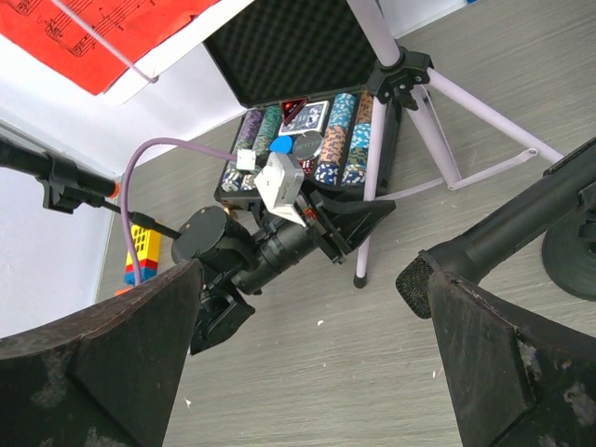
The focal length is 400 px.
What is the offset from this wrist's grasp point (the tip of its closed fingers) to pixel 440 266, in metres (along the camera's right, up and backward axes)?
(0.096, -0.014, -0.132)

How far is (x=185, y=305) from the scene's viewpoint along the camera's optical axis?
135mm

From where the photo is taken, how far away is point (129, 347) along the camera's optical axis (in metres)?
0.10

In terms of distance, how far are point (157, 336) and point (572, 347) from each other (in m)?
0.10

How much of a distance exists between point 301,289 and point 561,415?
0.60 metres

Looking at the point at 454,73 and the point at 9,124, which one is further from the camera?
the point at 9,124

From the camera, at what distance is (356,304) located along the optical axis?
0.59 m

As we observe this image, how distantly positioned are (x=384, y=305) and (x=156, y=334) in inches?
19.45

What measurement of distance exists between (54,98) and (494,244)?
963mm

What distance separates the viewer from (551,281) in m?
0.47

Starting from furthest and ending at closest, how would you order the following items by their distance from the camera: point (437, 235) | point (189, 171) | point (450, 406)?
1. point (189, 171)
2. point (437, 235)
3. point (450, 406)

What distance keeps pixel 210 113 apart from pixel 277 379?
62.1cm

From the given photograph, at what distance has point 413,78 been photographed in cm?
36.1

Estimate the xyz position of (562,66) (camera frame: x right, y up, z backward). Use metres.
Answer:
(0.384, 0.228, -0.558)

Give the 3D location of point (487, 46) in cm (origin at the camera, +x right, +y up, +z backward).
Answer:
(31.2, 29.2, -64.2)

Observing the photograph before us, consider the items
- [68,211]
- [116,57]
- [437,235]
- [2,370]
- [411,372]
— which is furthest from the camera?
[68,211]

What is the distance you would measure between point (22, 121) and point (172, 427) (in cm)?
77.3

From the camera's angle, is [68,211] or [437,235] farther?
[68,211]

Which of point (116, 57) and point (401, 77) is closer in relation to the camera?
point (116, 57)

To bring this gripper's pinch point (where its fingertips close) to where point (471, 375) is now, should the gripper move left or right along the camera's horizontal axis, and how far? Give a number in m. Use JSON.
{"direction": "right", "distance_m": 0.040}

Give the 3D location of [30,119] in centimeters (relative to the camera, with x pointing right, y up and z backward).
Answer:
(-61.7, 23.9, -95.8)

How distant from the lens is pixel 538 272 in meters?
0.48

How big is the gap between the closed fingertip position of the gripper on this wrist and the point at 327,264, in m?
0.50

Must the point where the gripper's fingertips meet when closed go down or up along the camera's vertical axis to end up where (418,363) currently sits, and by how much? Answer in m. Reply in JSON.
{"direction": "down", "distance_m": 0.165}

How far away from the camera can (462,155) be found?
593 millimetres

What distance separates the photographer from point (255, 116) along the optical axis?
2.614 ft

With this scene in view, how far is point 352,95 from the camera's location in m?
0.68
